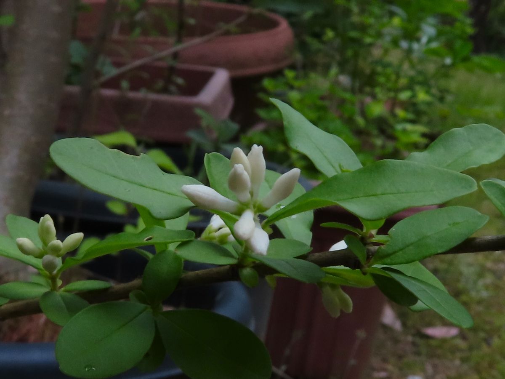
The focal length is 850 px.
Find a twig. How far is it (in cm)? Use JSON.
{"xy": [173, 50], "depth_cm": 112.3}
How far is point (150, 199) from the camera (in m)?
0.33
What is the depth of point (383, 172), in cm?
32.4
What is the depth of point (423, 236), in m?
0.33
